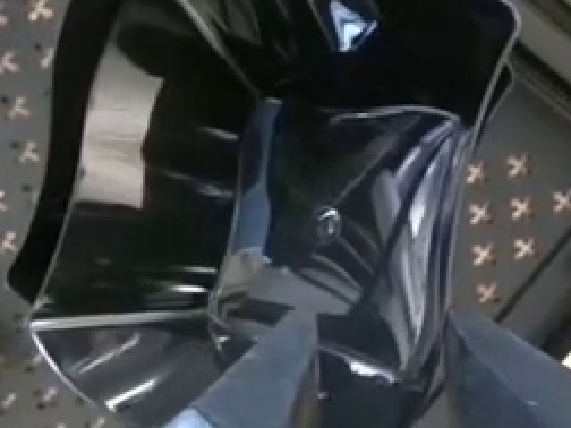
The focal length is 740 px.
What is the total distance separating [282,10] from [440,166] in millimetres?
45

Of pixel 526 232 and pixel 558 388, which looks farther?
pixel 526 232

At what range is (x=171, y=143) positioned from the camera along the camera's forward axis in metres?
0.163

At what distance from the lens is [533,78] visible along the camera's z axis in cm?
17.7

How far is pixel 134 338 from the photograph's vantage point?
0.543 ft

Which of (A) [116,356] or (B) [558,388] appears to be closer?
(B) [558,388]

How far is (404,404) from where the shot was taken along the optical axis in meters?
0.134

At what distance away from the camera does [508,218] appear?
189 millimetres

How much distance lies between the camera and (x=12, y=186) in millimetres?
191

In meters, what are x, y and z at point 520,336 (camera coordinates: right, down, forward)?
(0.063, 0.033, 0.194)

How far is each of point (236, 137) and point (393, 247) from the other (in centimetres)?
4.6

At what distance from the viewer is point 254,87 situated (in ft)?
0.528

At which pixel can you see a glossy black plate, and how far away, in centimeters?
[263, 159], 15.9 centimeters

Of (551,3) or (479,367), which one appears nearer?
(479,367)

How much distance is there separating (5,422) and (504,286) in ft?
0.461

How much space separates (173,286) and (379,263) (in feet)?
0.166

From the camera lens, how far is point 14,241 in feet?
0.637

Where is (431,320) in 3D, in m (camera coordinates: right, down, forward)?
(0.027, 0.020, 0.135)
